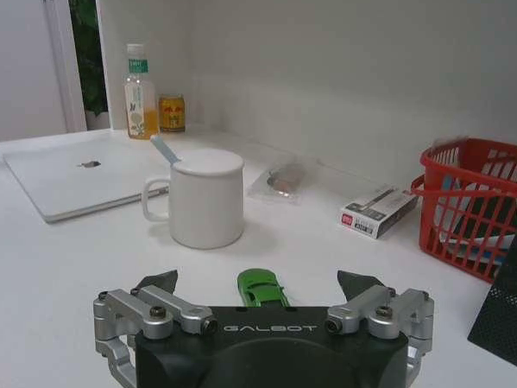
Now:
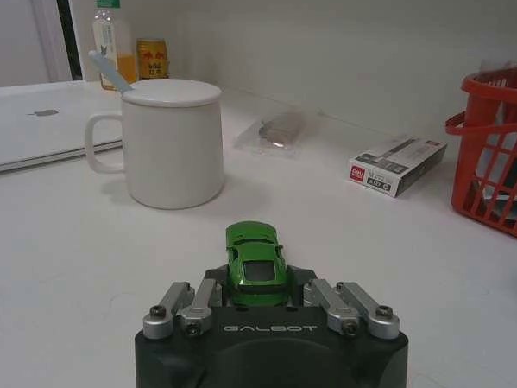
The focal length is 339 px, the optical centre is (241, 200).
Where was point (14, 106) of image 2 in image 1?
[62, 158]
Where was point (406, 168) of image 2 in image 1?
[385, 215]
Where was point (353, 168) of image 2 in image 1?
[343, 215]
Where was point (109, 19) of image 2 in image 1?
[138, 81]
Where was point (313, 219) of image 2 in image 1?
[313, 257]
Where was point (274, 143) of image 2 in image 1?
[281, 192]
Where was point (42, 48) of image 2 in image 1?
[60, 88]
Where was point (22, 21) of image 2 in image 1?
[43, 64]
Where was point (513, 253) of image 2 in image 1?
[461, 283]
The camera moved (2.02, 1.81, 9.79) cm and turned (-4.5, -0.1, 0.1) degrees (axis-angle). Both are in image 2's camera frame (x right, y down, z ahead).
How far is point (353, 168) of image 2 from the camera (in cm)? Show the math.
Same point in image 1: (343, 215)
Lens distortion: small
With the camera's turn undone = (343, 215) rotated by (4.5, 0.1, -0.1) degrees = (344, 188)
Parallax in y = 188 − 168 = 20 px
Pixels from centre = 188 − 200 = -12 px
Depth = (focal length × move down − pixels from centre × move ahead) / parallax = (339 × 1.81 − (-12) × 9.79) / 20 = (613.59 − (-117.48)) / 20 = 731.07 / 20 = 36.6 cm
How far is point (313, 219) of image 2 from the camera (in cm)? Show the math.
Same point in image 1: (313, 257)
Lens distortion: small
With the camera's turn undone = (313, 257) rotated by (4.5, 0.1, -0.1) degrees = (313, 230)
Parallax in y = 230 − 219 = 11 px
Pixels from centre = 230 − 200 = 30 px
Depth = (focal length × move down − pixels from centre × move ahead) / parallax = (339 × 1.81 − 30 × 9.79) / 11 = (613.59 − 293.7) / 11 = 319.89 / 11 = 29.1 cm
